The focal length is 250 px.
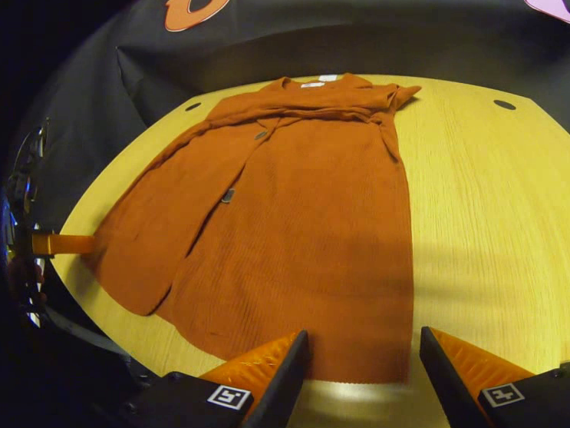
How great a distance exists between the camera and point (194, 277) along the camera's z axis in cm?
22.6

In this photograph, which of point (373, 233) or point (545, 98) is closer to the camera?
point (373, 233)

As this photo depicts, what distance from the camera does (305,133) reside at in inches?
14.19

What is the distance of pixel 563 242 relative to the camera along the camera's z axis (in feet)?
0.407

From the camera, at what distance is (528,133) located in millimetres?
255

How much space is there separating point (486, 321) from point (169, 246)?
0.322m

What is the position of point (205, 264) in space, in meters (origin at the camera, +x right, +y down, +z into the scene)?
(-0.083, 0.054, 0.233)

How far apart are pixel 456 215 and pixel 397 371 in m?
0.172

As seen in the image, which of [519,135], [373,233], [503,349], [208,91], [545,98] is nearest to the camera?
[503,349]

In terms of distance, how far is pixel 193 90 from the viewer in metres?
0.789

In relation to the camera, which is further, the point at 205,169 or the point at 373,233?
the point at 205,169

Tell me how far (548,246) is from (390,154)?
0.737 ft

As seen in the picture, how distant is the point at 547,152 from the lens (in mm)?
212

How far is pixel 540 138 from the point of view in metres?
0.239

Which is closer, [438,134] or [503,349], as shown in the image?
[503,349]

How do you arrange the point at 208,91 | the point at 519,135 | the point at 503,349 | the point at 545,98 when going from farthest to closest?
1. the point at 208,91
2. the point at 545,98
3. the point at 519,135
4. the point at 503,349

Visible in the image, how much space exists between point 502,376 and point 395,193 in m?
0.213

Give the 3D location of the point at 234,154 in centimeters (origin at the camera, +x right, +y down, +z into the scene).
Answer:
(-8.2, -10.1, 36.1)

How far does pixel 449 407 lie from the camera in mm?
54

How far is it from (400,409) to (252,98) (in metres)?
0.584

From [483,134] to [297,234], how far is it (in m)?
0.338

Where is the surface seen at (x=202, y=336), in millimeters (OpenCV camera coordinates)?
(-81, 113, 182)

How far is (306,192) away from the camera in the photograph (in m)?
0.265
